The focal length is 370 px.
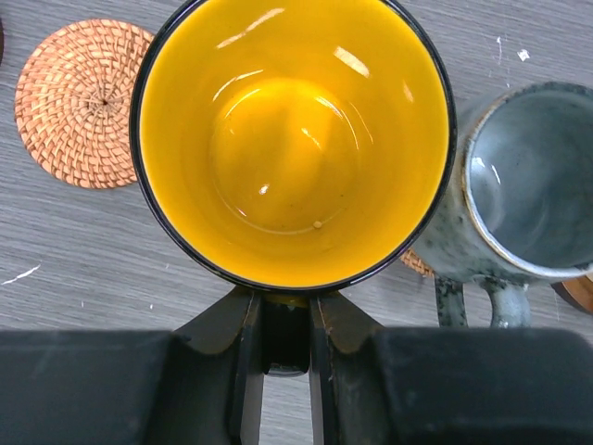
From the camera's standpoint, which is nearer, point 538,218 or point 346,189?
point 346,189

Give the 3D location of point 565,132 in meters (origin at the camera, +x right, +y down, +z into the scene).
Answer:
(0.134, -0.046, 0.175)

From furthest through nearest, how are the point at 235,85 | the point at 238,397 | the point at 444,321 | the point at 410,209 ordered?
the point at 444,321, the point at 235,85, the point at 410,209, the point at 238,397

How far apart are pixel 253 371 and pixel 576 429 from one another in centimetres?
5.9

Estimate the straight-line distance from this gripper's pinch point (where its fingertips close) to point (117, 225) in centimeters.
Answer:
13.5

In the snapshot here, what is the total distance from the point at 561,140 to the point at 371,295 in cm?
13.3

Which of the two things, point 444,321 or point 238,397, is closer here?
point 238,397

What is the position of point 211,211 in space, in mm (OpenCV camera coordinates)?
(-29, -5, 131)

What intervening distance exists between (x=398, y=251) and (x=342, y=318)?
28mm

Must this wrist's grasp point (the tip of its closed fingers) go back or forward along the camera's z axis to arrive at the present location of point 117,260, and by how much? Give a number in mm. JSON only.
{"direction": "forward", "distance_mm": 79}

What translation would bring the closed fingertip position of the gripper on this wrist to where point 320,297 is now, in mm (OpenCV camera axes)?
(10, 2, -46)

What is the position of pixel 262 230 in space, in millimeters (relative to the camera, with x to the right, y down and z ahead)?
(-11, 1, 144)

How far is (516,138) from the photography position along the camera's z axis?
207 mm

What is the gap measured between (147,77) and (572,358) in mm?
105

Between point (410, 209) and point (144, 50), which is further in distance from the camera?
point (144, 50)

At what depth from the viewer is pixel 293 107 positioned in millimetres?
142

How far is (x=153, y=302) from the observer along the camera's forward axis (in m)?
0.23

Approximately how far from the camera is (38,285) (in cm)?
22.6

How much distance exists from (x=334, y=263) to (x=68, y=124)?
201mm

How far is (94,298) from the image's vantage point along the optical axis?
0.745 ft

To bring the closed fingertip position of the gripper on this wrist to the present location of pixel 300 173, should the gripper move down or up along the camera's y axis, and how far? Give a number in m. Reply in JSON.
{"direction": "up", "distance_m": 0.039}

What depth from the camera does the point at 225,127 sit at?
14.1 cm

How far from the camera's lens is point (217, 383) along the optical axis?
0.05 meters

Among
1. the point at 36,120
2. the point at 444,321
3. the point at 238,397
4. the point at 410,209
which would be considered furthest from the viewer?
the point at 36,120

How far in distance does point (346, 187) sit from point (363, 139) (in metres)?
0.02

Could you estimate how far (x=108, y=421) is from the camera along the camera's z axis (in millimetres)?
29

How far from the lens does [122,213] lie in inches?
9.01
